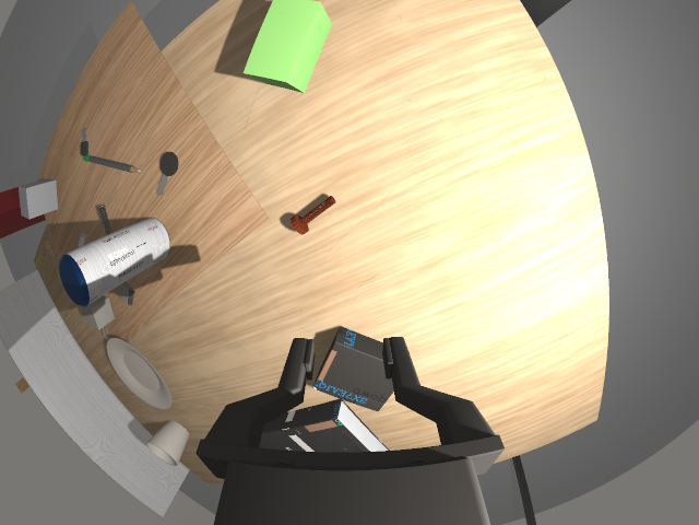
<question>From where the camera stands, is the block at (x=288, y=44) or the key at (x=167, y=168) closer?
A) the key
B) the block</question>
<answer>B) the block</answer>
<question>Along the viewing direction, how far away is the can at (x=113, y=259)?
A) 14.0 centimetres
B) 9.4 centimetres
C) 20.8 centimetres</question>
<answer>C) 20.8 centimetres</answer>
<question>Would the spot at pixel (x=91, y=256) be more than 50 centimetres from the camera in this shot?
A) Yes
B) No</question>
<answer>B) No</answer>
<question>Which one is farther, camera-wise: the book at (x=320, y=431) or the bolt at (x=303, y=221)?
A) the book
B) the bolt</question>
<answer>A) the book</answer>
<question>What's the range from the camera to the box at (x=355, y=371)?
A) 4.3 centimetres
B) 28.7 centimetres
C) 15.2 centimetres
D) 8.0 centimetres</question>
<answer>B) 28.7 centimetres</answer>
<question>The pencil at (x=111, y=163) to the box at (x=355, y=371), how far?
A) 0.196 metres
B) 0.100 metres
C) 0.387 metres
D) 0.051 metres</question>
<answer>C) 0.387 metres</answer>
